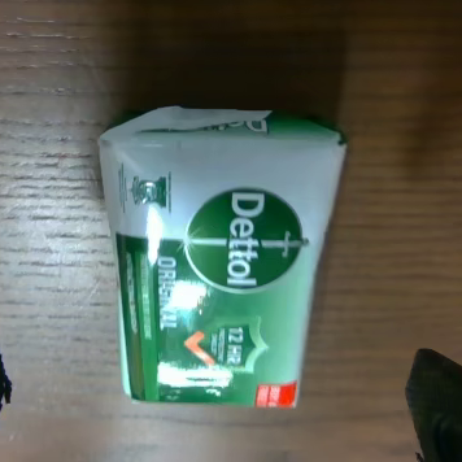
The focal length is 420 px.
the green-and-white Dettol soap pack at (222, 175) how wide
Answer in a sentence. I'd put it at 0.051 m.
How far does the green-and-white Dettol soap pack at (222, 175) lie from the point of view of this shot? Answer in a sentence. The green-and-white Dettol soap pack at (222, 175) sits about 0.092 m away.
